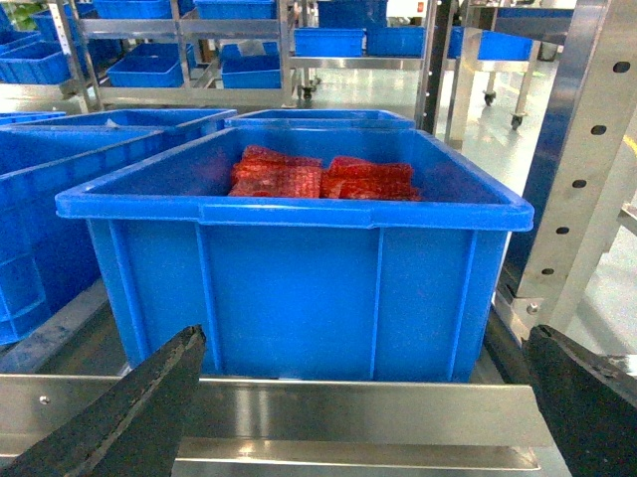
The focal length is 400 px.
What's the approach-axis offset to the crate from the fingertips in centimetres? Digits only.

17.4

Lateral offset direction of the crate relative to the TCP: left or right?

left

